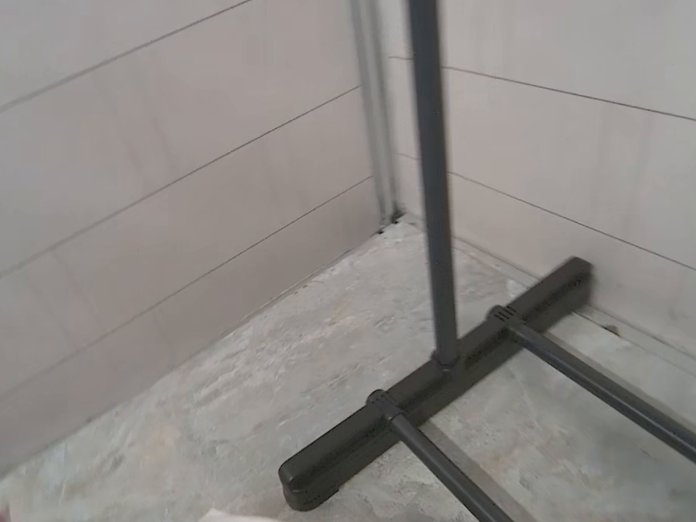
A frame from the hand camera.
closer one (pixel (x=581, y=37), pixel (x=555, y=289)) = pixel (x=581, y=37)
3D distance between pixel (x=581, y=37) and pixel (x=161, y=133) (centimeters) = 42.0
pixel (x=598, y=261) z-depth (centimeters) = 54.0
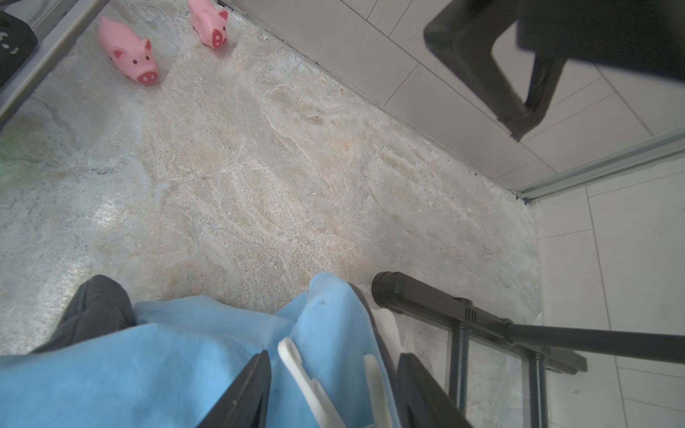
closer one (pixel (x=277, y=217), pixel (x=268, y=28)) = pixel (x=277, y=217)
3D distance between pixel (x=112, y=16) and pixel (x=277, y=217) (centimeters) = 24.8
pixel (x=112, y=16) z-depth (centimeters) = 24.1
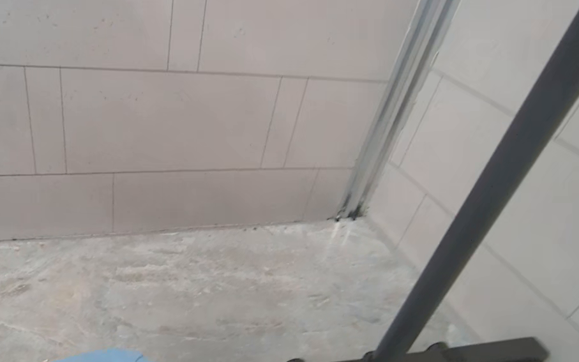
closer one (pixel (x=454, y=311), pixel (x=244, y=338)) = pixel (x=244, y=338)
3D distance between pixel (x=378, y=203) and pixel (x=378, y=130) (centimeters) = 9.9
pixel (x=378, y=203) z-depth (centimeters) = 68.5
